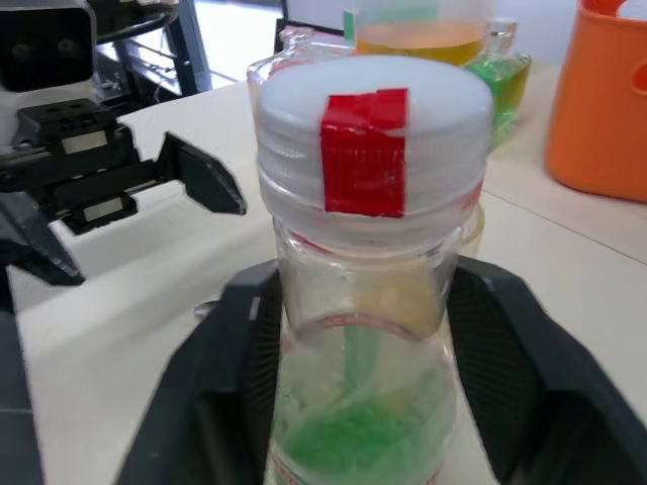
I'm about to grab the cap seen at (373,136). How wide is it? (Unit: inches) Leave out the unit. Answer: 1.4
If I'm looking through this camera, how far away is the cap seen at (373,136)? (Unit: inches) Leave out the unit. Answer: 2.2
